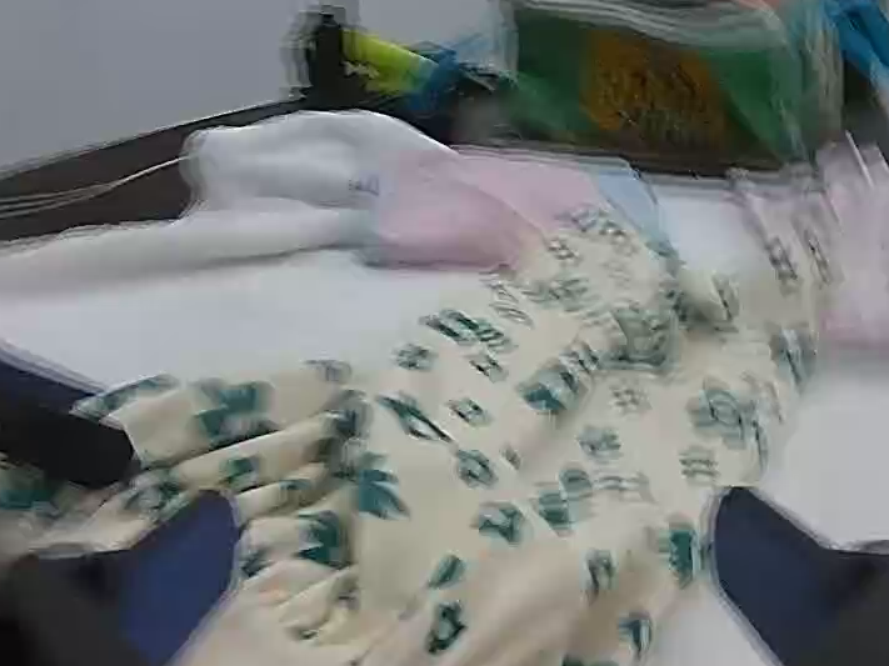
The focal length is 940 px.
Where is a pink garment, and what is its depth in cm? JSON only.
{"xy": [475, 211], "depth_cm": 56.0}
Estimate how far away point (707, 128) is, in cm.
75.0
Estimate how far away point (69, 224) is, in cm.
63.9
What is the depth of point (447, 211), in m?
0.561
